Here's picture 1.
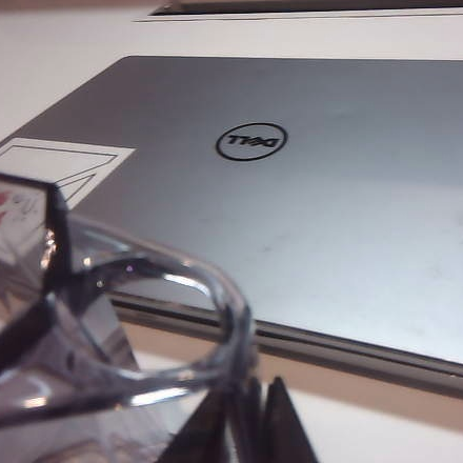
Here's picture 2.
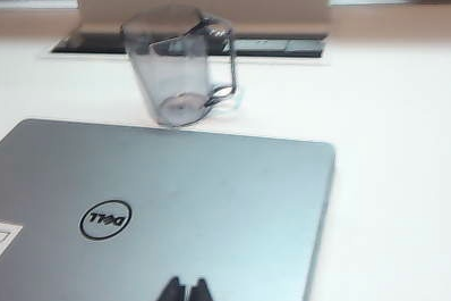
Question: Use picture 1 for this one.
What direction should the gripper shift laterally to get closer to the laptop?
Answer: Right.

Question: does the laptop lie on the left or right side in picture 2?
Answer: Left.

